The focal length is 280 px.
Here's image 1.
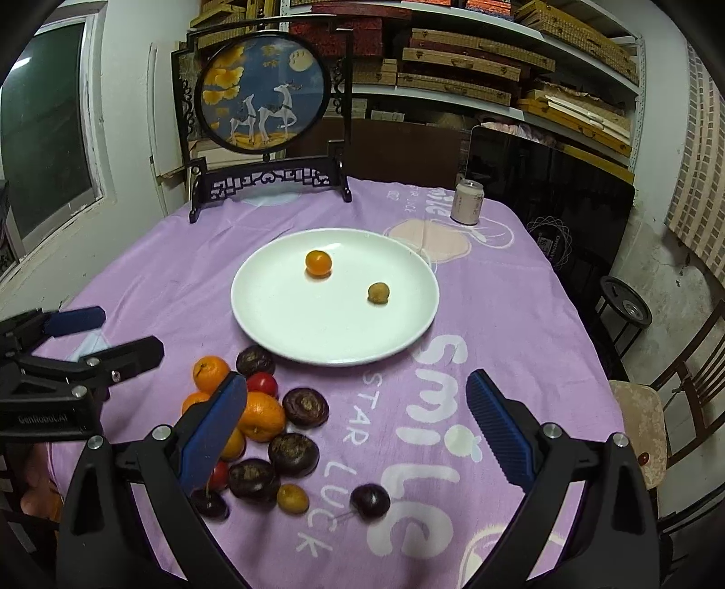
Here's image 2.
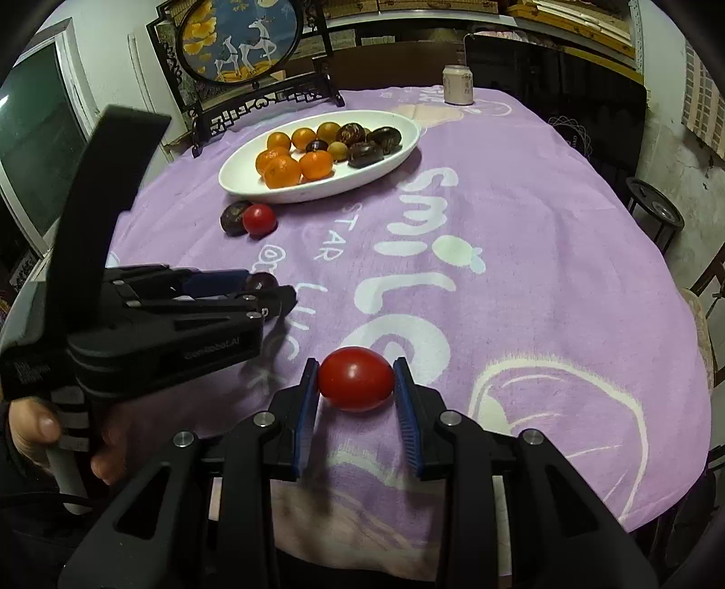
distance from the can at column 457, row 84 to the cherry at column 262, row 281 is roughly 56cm
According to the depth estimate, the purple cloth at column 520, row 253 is 18cm from the camera.
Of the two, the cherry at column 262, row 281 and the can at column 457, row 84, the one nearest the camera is the cherry.
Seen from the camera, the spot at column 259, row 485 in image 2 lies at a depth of 5cm.
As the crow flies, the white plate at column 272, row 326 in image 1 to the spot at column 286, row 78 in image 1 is 53cm.
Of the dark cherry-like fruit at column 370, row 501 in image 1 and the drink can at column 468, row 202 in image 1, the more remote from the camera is the drink can.
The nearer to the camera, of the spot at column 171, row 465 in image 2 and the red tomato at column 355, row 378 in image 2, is the spot at column 171, row 465 in image 2.
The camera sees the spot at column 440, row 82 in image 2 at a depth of 93cm.
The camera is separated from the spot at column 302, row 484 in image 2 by 11cm.
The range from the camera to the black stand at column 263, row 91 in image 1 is 46cm.
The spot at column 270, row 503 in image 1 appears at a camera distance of 17cm.
